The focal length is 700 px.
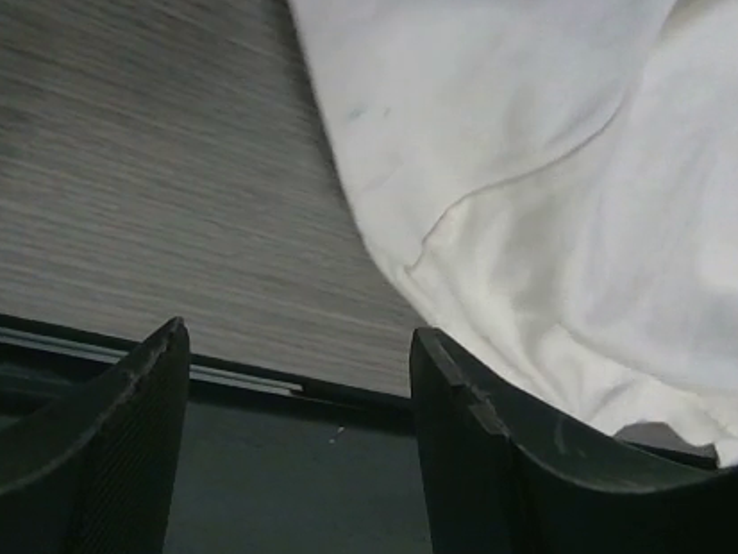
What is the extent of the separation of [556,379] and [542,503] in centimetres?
22.3

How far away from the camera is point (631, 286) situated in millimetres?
265

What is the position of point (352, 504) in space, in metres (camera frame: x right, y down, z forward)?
(-0.008, 0.102, 0.318)

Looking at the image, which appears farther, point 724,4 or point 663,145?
point 663,145

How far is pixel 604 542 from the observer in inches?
2.25

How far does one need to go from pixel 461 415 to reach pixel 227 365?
160 mm

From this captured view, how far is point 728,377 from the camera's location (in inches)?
12.67

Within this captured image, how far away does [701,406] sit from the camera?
0.334 metres

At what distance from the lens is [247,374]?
0.840ft

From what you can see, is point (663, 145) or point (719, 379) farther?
point (719, 379)

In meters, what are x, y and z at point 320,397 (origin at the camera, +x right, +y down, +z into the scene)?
(-0.019, 0.048, 0.279)

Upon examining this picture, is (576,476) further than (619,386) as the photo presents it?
No

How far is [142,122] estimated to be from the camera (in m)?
0.187

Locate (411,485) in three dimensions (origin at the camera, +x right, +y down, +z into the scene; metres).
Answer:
(0.019, 0.095, 0.326)

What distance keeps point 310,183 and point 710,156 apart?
0.458 feet

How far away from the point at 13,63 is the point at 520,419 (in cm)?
14.9

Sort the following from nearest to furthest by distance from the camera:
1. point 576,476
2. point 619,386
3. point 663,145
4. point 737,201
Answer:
point 576,476 → point 663,145 → point 737,201 → point 619,386

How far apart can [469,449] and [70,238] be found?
0.477 feet

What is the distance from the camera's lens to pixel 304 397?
0.901ft

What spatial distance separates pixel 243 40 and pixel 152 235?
0.211ft

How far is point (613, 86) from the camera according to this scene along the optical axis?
0.684ft

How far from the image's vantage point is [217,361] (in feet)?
0.808

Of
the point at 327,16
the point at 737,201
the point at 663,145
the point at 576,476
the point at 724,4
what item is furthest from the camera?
the point at 737,201
